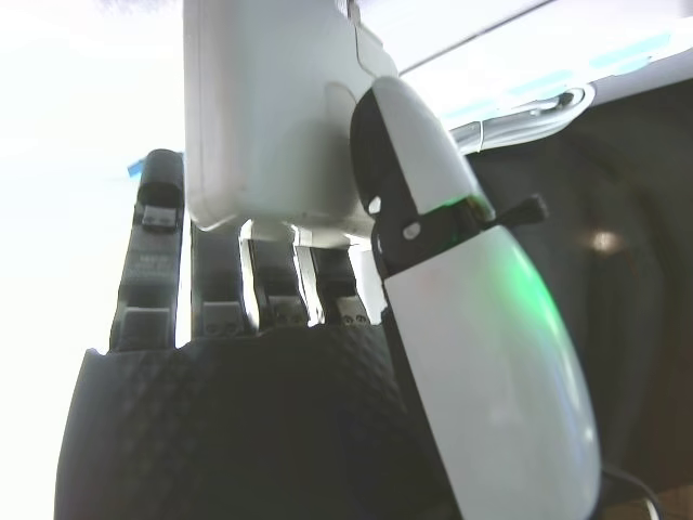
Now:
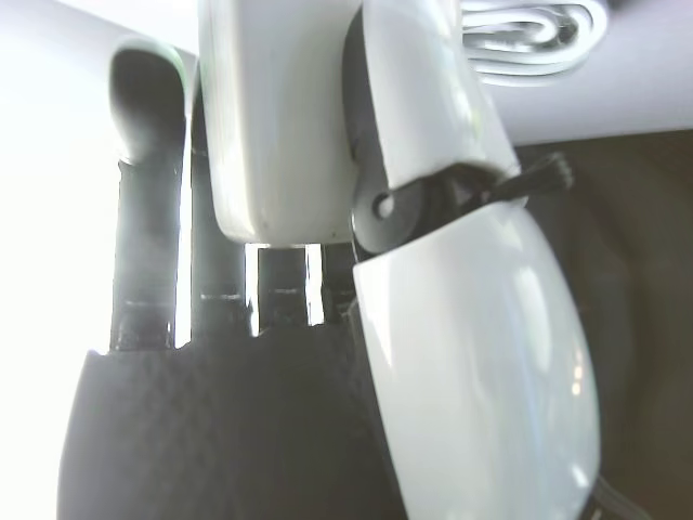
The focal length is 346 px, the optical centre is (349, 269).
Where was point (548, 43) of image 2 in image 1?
[552, 108]
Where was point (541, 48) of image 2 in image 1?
[547, 111]
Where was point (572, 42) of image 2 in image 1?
[570, 106]
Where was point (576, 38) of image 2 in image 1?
[573, 103]
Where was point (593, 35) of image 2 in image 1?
[586, 100]
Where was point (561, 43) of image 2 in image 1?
[562, 106]
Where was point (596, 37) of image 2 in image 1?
[588, 101]
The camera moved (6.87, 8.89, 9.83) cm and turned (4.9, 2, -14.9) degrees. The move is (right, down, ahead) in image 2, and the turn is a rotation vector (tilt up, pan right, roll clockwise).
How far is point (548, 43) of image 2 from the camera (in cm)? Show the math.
Same point in image 1: (552, 108)
Lens distortion: too large to triangulate
Depth ~ 23.4 cm
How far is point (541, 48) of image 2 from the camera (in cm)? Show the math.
Same point in image 1: (547, 111)
Lens distortion: too large to triangulate
Depth ~ 23.6 cm
